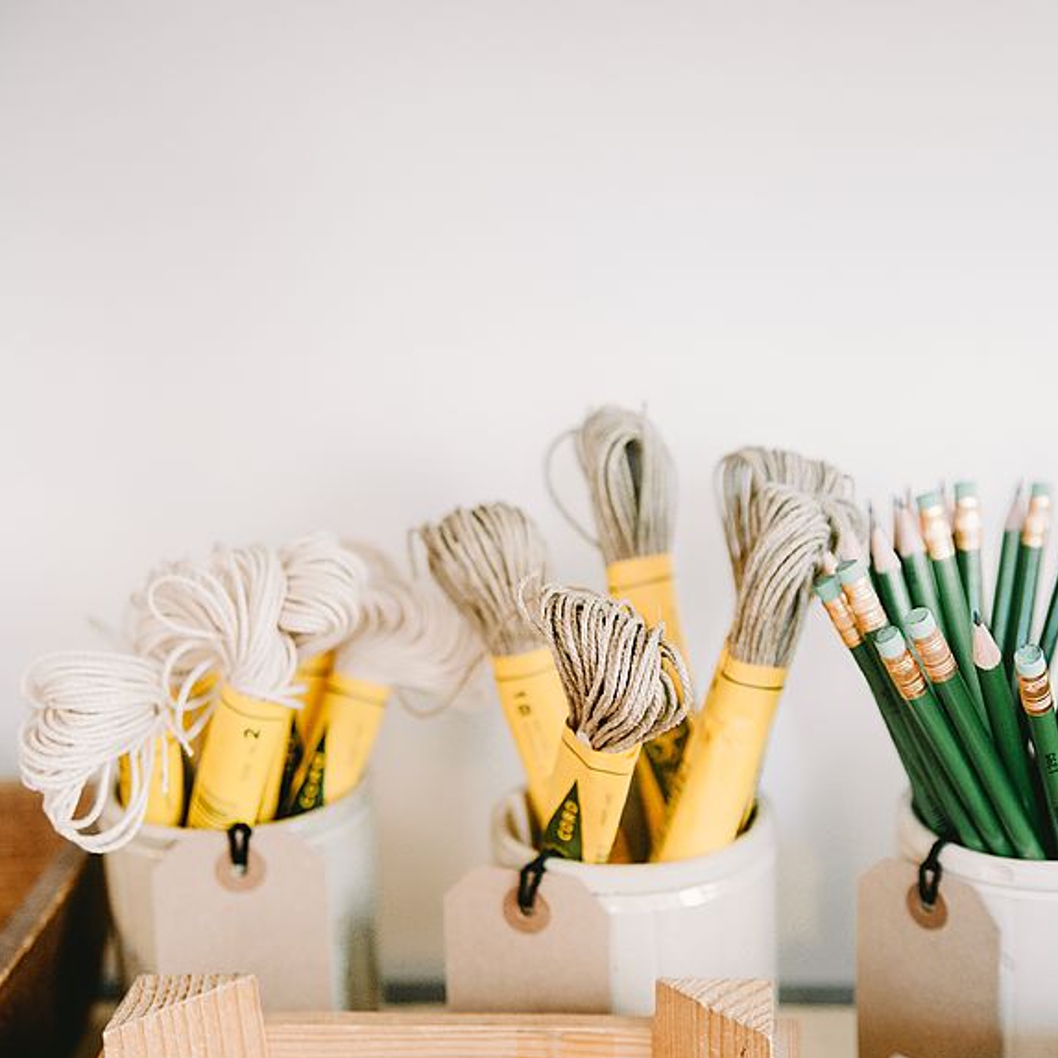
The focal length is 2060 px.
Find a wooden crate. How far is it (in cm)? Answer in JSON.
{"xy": [445, 1042], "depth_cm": 50.9}
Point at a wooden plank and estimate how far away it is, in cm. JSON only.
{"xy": [456, 1045], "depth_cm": 50.9}
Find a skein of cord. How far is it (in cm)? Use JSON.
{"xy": [639, 569], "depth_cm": 56.5}
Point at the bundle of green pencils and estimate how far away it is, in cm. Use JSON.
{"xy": [1012, 641], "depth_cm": 54.8}
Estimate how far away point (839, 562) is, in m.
0.52
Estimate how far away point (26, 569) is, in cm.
63.9
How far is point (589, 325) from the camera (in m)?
0.61
